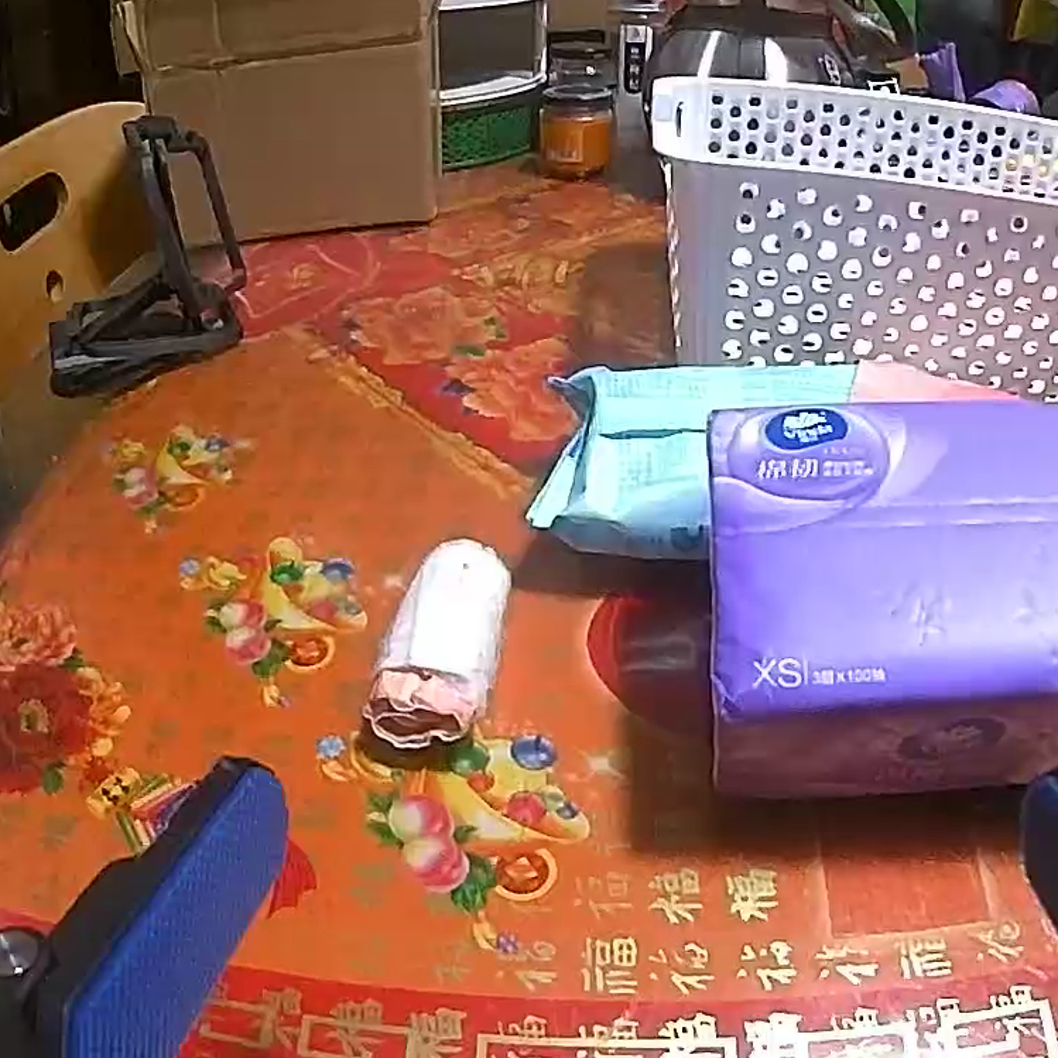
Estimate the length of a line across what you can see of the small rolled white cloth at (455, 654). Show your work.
Real size ≈ 3.5 cm
Endpoints: (387, 635), (497, 667)
Size in the image = √((497 − 387)² + (667 − 635)²) = 115 px
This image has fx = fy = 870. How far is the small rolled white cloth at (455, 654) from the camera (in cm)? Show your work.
Distance from the camera = focal length × real size ÷ size in the image = 870 × 3.5 ÷ 115 = 26.5 cm
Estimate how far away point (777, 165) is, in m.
0.32
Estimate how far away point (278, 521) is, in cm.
33.4
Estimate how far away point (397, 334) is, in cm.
46.4
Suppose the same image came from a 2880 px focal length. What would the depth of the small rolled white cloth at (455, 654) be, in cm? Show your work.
Distance from the camera = focal length × real size ÷ size in the image = 2880 × 3.5 ÷ 115 = 87.7 cm
